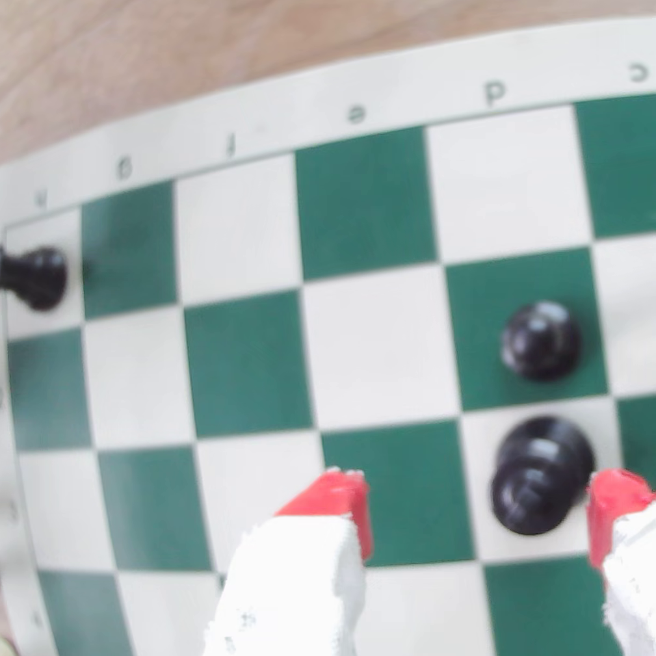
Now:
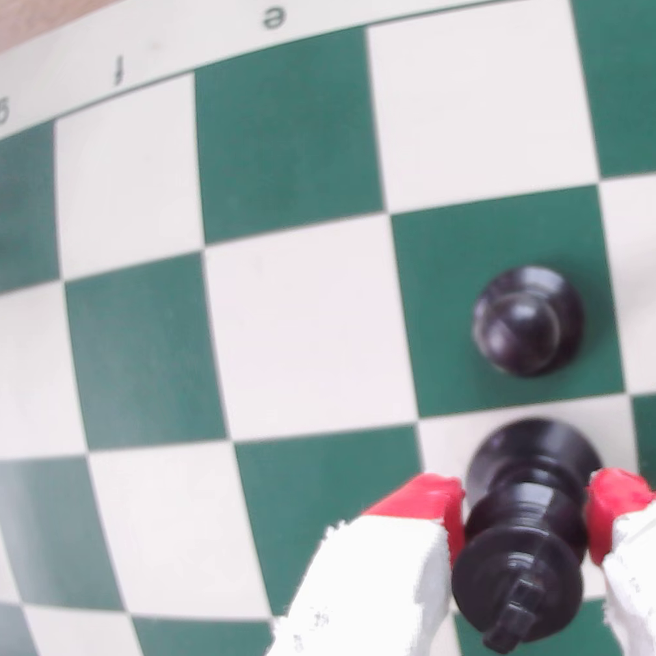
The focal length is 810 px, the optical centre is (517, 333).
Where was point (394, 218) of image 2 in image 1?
[447, 268]
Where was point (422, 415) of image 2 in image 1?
[464, 410]
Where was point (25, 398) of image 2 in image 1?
[140, 398]
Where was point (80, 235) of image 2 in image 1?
[198, 270]
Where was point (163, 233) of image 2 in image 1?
[268, 271]
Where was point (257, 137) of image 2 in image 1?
[344, 205]
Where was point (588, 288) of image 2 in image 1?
[583, 319]
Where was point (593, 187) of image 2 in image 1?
[588, 247]
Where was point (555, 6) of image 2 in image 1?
[562, 114]
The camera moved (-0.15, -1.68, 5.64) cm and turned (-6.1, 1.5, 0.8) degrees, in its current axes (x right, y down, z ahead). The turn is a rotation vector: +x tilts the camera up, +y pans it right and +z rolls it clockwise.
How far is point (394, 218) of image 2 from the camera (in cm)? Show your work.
Same point in image 1: (447, 268)
Lens distortion: small
With the camera's turn undone = (447, 268) rotated by (6.1, -1.5, -0.8) degrees = (423, 181)
Parallax in y = 181 - 218 = -37 px
Pixels from centre = 181 - 333 = -152 px
Depth = (focal length · move down - pixels from centre · move ahead) / parallax = (810 · (-1.68) - (-152) · 5.64) / (-37) = (-1360.8 - (-857.28)) / (-37) = -503.52 / (-37) = 13.6 cm
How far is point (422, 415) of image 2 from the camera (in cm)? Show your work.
Same point in image 1: (464, 410)
Lens distortion: small
With the camera's turn undone = (464, 410) rotated by (6.1, -1.5, -0.8) degrees = (443, 324)
Parallax in y = 324 - 415 = -91 px
Pixels from centre = 324 - 333 = -9 px
Depth = (focal length · move down - pixels from centre · move ahead) / parallax = (810 · (-1.68) - (-9) · 5.64) / (-91) = (-1360.8 - (-50.76)) / (-91) = -1310.04 / (-91) = 14.4 cm
